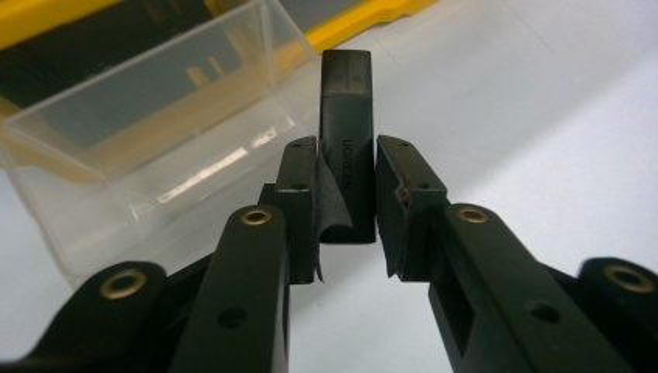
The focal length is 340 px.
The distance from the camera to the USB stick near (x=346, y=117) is 115 mm.
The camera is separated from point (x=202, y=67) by 162 mm.
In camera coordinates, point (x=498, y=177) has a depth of 244 mm.
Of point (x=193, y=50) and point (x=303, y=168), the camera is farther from point (x=193, y=50).
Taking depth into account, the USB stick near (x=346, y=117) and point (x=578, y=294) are 80 mm apart.
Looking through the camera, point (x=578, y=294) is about 66 mm away.
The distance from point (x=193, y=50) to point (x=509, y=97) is 233 mm.
